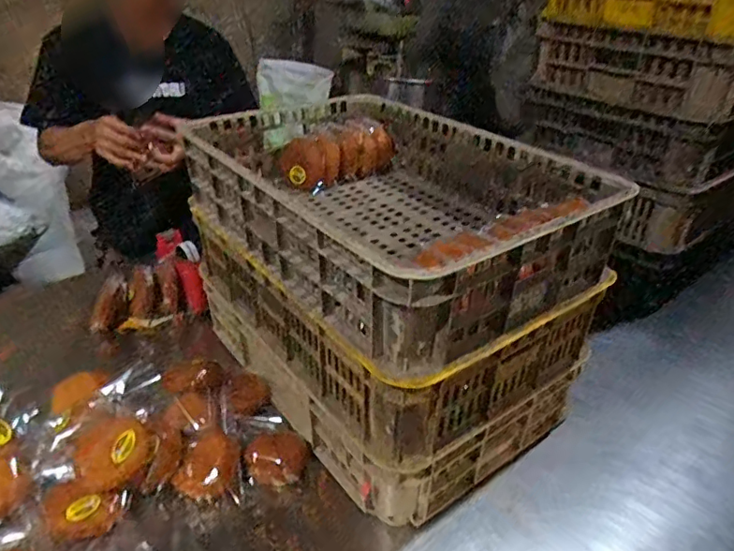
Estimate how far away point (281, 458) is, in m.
0.773
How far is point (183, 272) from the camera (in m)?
1.086
